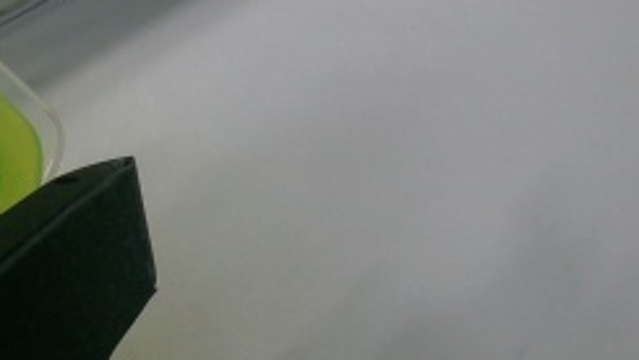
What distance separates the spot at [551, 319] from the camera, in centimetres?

about 13.2 centimetres

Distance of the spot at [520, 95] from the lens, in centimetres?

about 17.1 centimetres

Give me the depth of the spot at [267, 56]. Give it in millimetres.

about 193 millimetres

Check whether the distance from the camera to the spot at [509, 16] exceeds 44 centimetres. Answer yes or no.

no

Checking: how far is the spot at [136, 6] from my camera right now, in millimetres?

about 215 millimetres

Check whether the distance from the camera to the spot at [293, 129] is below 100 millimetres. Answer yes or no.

no

